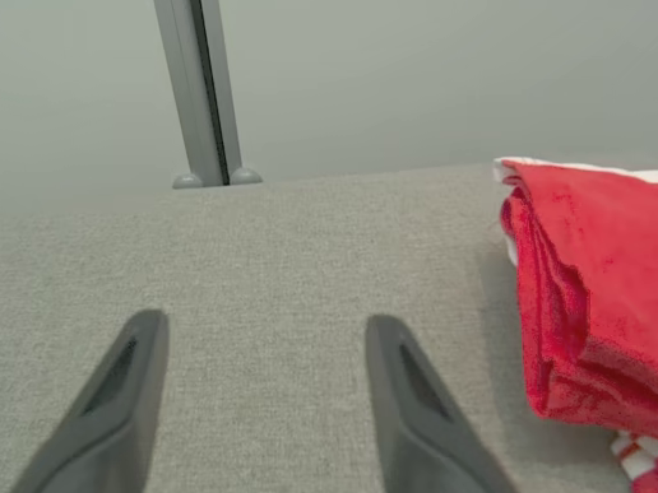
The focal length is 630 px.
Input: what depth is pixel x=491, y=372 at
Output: About 26.0 centimetres
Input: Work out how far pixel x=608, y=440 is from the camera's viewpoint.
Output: About 23.0 centimetres
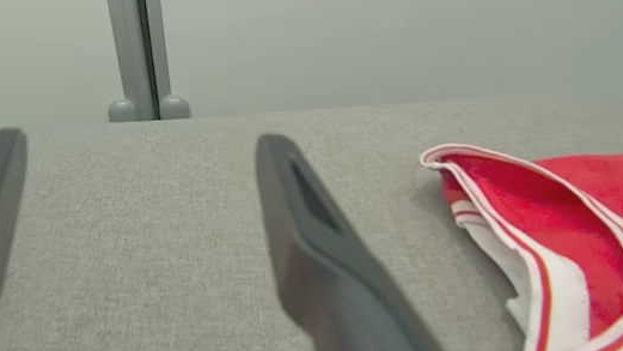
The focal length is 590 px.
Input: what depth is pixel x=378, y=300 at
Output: About 7.7 centimetres
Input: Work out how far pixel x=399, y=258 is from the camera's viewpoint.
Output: About 32.5 centimetres
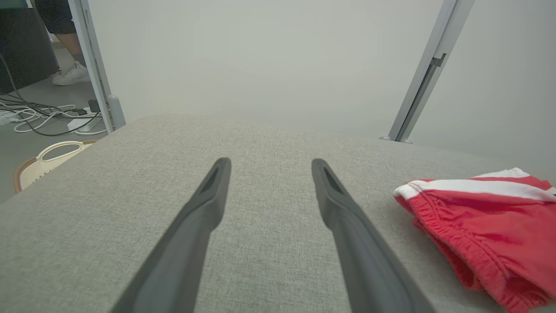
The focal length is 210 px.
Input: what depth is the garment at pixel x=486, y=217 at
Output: About 16.7 centimetres
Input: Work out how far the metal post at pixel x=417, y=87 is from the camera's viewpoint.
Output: About 60.0 centimetres
